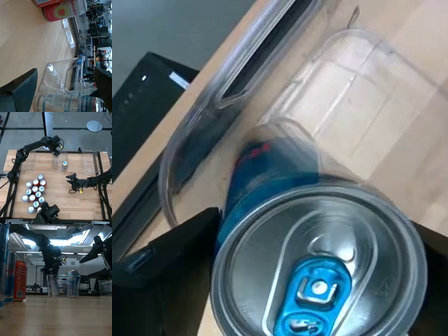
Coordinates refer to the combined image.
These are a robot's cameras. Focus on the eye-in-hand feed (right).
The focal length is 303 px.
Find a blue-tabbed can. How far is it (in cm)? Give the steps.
Pixel: (317, 266)
Edges: (221, 227), (412, 227)
Apparent size = 412 − 221 = 191 px
True size ≈ 4.6 cm
Depth = focal length × true size ÷ apparent size = 303 × 4.6 ÷ 191 = 7.3 cm
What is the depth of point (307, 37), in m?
0.207
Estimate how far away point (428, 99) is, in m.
0.208
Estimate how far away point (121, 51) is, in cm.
101.0
